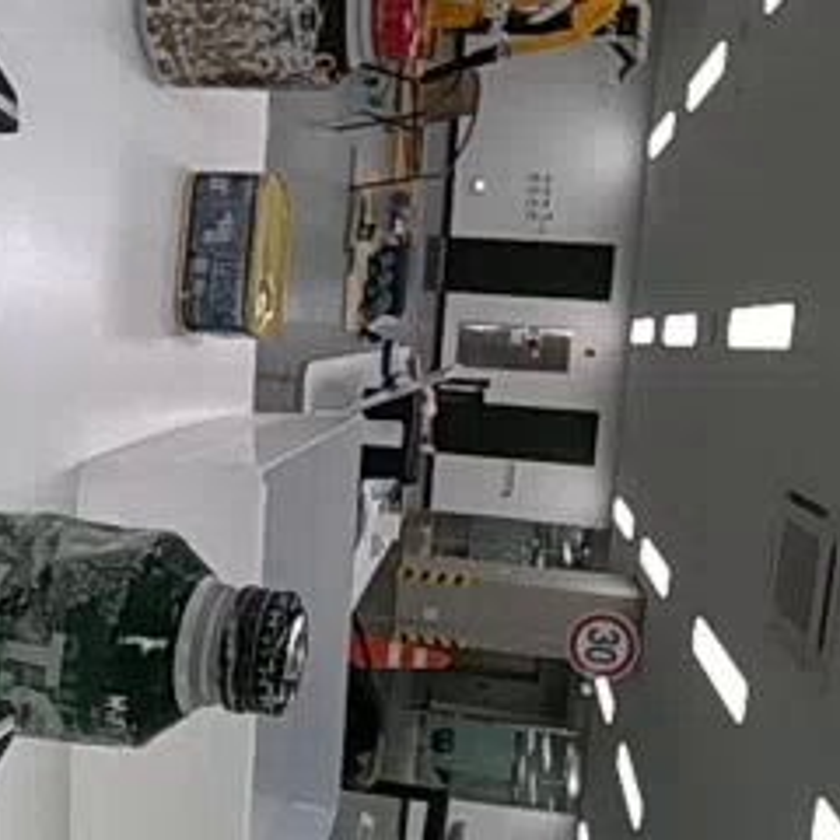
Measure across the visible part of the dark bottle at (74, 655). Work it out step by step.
True span: about 6.5 cm
Edge pixels: (62, 741), (93, 523)
Span in the image = sqrt((93 - 62)^2 + (741 - 523)^2) = 220 px
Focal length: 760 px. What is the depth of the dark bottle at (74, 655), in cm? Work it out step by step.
Distance = focal length * true span / span in the image = 760 * 6.5 / 220 = 22.5 cm
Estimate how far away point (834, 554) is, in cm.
382.6
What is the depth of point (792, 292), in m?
4.777
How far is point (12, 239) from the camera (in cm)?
30.3
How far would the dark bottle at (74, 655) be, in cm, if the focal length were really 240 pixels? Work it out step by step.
Distance = focal length * true span / span in the image = 240 * 6.5 / 220 = 7.1 cm
